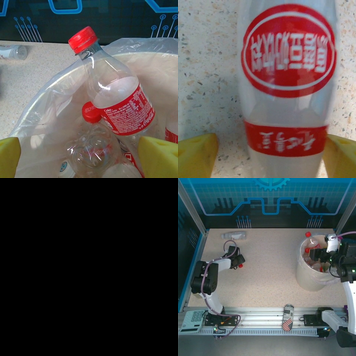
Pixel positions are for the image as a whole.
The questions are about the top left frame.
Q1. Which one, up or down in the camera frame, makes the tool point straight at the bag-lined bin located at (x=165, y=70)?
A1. up

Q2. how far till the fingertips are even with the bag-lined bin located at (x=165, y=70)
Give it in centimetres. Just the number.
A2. 11.0

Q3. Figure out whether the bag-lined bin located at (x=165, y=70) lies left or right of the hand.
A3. right

